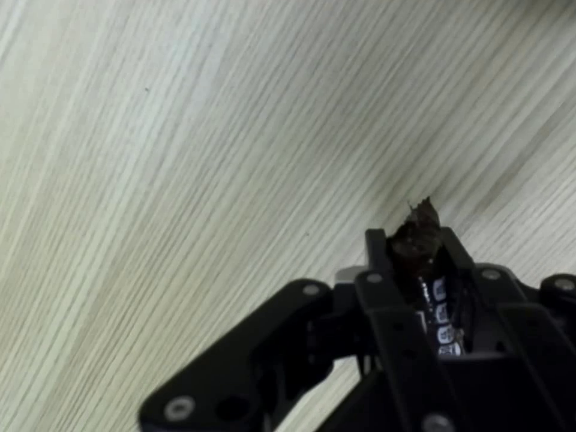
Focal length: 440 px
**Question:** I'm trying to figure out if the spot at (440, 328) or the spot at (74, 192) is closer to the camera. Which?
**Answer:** the spot at (440, 328)

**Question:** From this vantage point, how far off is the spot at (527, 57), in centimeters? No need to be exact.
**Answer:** 17 centimeters

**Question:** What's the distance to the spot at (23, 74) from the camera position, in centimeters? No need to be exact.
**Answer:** 23 centimeters

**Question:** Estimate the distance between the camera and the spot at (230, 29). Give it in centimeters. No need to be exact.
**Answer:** 20 centimeters

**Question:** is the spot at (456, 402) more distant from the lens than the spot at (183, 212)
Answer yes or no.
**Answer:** no

